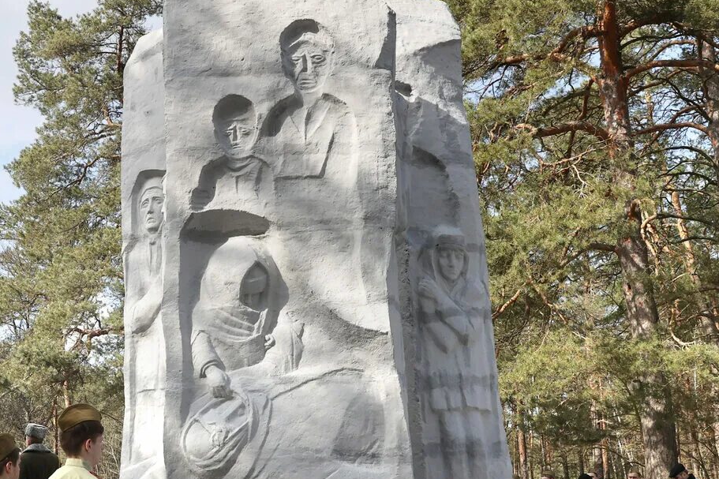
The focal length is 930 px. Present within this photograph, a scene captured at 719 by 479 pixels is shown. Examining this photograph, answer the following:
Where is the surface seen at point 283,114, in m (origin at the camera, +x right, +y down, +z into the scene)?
(-0.64, -1.04, 7.82)

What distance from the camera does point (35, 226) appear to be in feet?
69.8

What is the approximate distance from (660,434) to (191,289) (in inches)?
338

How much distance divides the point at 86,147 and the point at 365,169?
15.3m

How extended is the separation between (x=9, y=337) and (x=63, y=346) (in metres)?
3.87

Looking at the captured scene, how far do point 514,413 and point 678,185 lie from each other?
785 cm

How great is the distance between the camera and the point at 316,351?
7318 millimetres

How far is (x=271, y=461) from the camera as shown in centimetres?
682

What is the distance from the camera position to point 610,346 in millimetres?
12661

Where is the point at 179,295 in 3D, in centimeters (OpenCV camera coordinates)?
(-144, 44, 736)

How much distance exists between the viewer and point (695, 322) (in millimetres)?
18312

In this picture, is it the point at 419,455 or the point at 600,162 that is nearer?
the point at 419,455

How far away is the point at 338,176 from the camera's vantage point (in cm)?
768

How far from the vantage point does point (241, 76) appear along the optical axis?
25.5 ft

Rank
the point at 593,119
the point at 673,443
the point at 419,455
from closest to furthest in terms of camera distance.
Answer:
the point at 419,455
the point at 673,443
the point at 593,119

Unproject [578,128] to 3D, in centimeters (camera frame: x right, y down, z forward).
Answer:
(334, -169, 1513)

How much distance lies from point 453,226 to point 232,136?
256 centimetres

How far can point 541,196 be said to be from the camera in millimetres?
14188

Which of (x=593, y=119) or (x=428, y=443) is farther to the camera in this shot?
(x=593, y=119)

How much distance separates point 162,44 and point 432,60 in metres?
2.83

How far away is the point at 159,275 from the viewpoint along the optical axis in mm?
8756

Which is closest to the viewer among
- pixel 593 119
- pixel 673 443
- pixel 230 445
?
pixel 230 445

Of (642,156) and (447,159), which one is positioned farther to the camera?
(642,156)
